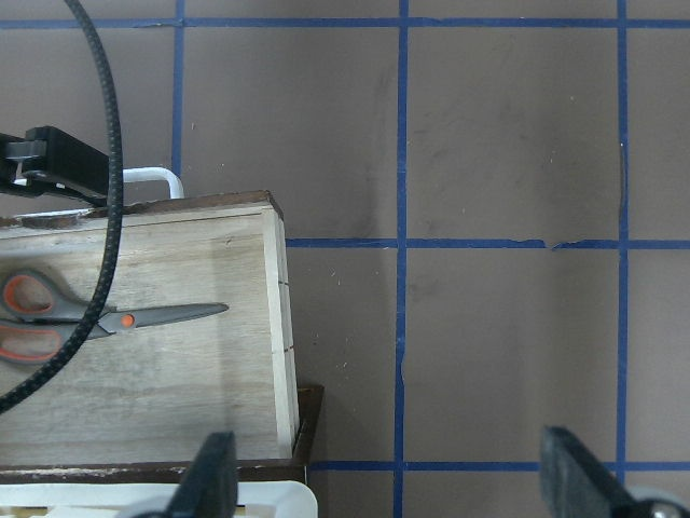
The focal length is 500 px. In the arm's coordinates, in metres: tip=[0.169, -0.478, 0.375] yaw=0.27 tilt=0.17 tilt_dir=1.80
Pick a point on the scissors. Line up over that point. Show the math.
Scissors: pixel (49, 315)
Spot straight below the gripper: (360, 339)
Error right in the picture ≈ -0.259 m
Error up in the picture ≈ 0.036 m
Picture right, in the arm's axes = (cos(yaw), sin(yaw)) = (cos(0.27), sin(0.27)) = (0.964, 0.267)
Picture up, in the arm's axes = (-sin(yaw), cos(yaw)) = (-0.267, 0.964)
Move = error right × picture right + error up × picture up = -0.259 × (0.964, 0.267) + 0.036 × (-0.267, 0.964) = (-0.259, -0.034) m
Target = tip + move = (0.169, -0.478) + (-0.259, -0.034) = (-0.090, -0.512) m
Length of the move = √((-0.259)² + (-0.034)²) = 0.261 m
Lined up already (within 0.02 m)? 0.261 ≥ 0.02, so no
